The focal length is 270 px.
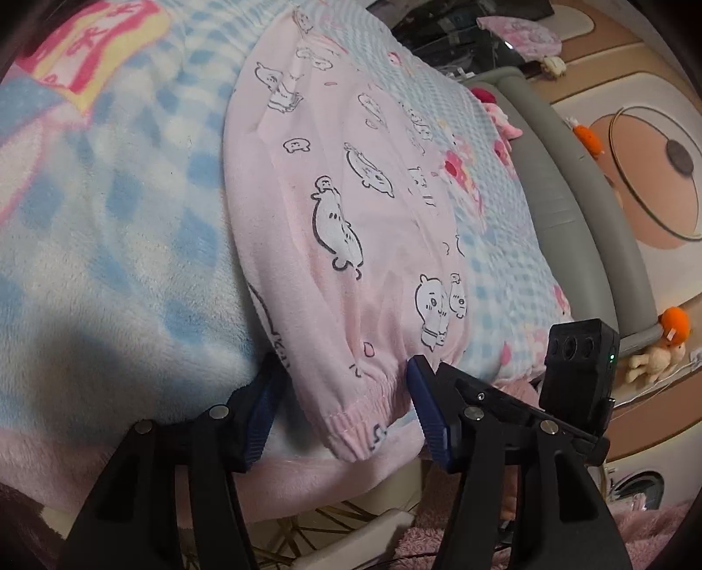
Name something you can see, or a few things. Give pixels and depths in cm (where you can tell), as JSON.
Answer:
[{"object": "pink pajama pants", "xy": [351, 211], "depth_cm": 12.2}, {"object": "checked blanket", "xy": [109, 263]}]

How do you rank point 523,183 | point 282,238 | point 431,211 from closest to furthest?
point 282,238
point 431,211
point 523,183

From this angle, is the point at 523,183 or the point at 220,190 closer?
the point at 220,190

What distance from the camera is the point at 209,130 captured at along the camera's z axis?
82mm

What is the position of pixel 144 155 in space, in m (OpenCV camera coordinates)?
(-0.064, -0.043, 0.061)

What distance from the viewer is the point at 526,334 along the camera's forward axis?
15.09 inches

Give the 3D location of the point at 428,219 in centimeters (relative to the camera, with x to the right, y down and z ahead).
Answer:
(6.7, -5.6, 20.1)

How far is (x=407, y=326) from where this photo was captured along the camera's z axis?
12.0 centimetres

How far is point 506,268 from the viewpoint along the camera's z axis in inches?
14.93

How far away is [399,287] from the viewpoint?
4.84 inches

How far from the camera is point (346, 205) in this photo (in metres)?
0.120

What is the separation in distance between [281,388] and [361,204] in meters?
0.091

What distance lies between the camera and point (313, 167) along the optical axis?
0.110 meters

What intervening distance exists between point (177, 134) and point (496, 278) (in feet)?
1.147

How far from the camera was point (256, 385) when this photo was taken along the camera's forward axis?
0.267 feet

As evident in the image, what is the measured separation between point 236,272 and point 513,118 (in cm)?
144.9

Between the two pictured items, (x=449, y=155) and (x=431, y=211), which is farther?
(x=449, y=155)

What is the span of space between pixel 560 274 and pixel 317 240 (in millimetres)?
1002
